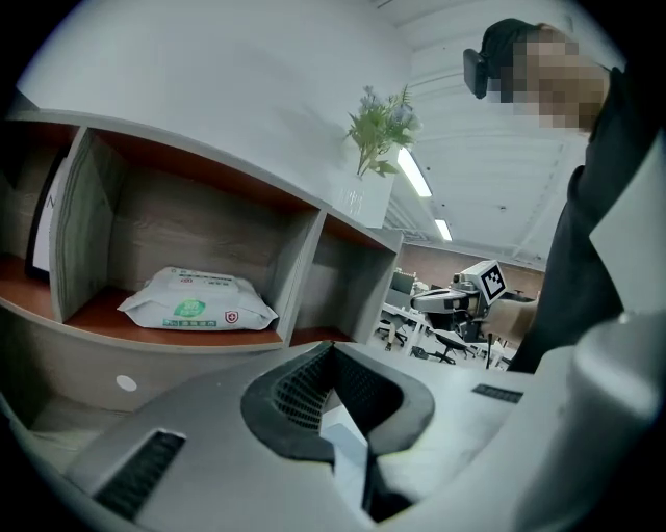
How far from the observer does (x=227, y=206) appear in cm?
23.3

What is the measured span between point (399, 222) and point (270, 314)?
15.808 feet

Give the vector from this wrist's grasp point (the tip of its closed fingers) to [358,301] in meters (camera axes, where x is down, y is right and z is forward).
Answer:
(0.048, 0.068, 0.332)

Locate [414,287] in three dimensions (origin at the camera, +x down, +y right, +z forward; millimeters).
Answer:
(332, 1318, 2328)

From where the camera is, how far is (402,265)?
16.913ft

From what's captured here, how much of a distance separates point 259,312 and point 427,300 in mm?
295

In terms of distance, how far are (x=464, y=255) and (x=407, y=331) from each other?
318.6 cm

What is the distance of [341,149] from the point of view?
355 millimetres

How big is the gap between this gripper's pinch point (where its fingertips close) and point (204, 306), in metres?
0.171

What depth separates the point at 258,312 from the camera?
0.694 feet

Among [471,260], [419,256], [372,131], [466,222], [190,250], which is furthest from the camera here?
[419,256]

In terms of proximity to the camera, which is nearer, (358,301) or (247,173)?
(247,173)

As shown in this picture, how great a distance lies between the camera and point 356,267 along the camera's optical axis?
46.6 centimetres

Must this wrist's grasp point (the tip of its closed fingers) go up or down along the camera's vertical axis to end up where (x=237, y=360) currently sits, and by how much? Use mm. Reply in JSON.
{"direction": "down", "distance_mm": 164}

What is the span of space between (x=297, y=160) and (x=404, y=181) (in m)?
2.931

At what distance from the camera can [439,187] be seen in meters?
2.242

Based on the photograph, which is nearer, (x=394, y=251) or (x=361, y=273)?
(x=394, y=251)

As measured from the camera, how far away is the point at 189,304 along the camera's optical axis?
0.476 ft

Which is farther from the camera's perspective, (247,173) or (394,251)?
(394,251)

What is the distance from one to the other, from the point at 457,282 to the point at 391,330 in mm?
2513

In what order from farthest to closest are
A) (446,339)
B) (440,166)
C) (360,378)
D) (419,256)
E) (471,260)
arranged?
(419,256), (471,260), (446,339), (440,166), (360,378)

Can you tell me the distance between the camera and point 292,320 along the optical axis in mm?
223

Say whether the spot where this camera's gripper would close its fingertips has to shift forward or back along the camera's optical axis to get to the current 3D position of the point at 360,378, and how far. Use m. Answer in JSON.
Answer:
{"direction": "back", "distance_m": 0.036}

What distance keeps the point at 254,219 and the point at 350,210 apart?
25.3 cm

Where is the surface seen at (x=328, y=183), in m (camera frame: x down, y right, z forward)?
(-0.202, -0.009, 0.354)

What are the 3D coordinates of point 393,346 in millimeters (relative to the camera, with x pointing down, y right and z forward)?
(1457, 1122, 2567)

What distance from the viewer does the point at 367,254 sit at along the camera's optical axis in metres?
0.443
